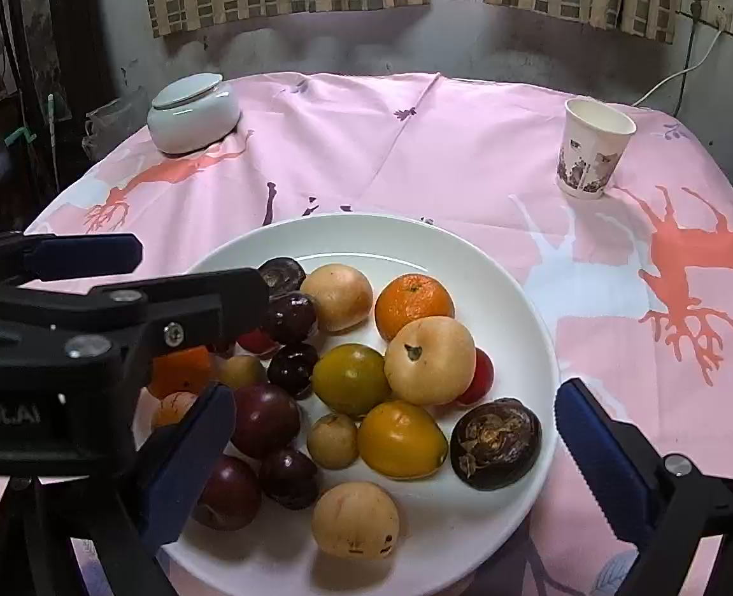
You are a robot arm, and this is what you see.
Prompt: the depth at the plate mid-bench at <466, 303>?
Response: about 245 millimeters

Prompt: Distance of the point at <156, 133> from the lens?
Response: about 455 millimeters

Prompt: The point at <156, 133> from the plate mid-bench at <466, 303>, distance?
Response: about 477 millimeters

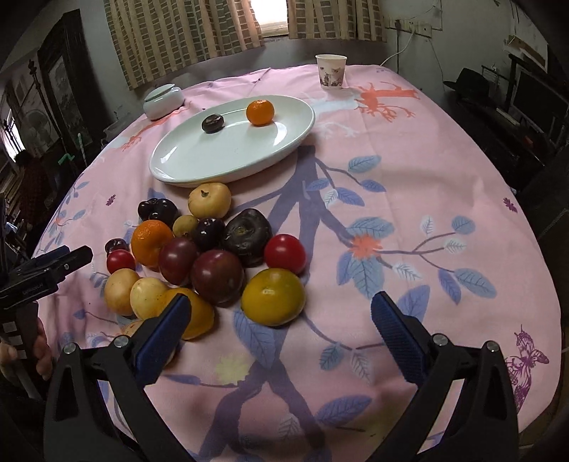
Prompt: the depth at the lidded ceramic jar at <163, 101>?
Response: about 495 millimeters

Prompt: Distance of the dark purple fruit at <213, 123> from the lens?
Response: about 330 millimeters

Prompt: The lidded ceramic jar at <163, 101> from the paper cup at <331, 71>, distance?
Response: about 478 millimeters

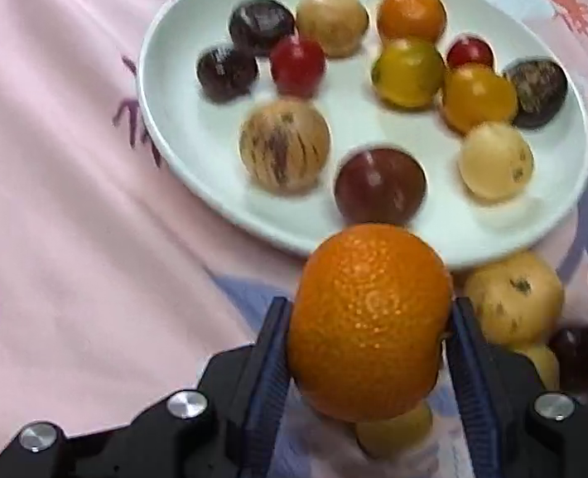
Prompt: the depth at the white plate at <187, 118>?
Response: about 252 millimeters

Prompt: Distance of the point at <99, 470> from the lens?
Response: about 76 millimeters

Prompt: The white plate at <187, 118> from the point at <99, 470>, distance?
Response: about 204 millimeters

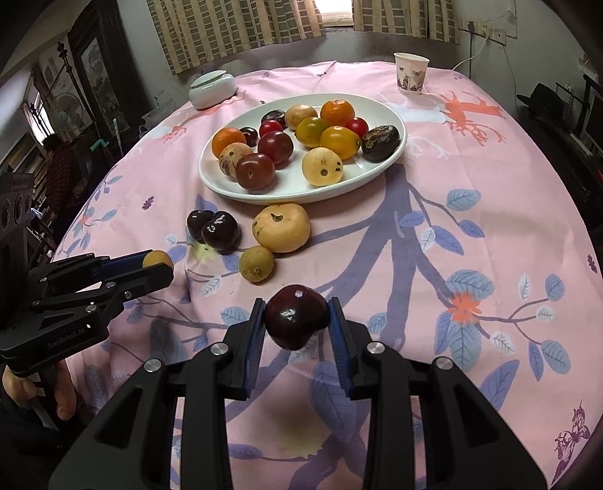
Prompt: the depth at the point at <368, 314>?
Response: about 148 millimeters

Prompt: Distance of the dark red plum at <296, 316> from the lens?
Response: about 107 millimeters

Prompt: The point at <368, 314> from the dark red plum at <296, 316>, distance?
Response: about 65 millimeters

